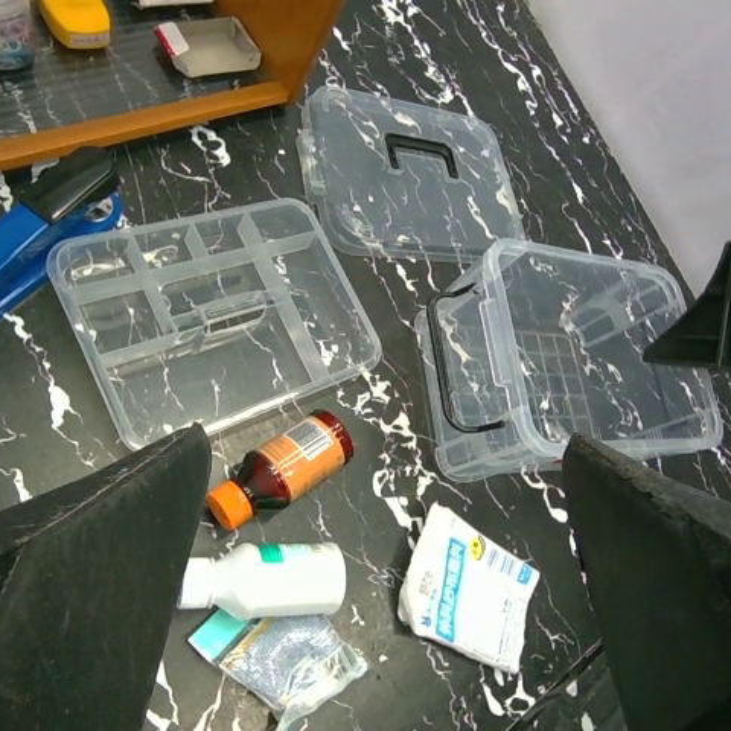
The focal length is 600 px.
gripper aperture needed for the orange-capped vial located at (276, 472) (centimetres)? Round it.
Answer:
4 cm.
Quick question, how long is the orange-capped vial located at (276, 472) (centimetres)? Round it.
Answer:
10 cm.
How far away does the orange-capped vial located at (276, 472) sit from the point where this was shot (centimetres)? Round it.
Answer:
38 cm.
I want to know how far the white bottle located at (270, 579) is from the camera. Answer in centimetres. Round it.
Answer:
36 cm.
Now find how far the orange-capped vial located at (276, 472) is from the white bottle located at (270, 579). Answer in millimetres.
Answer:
65 mm.
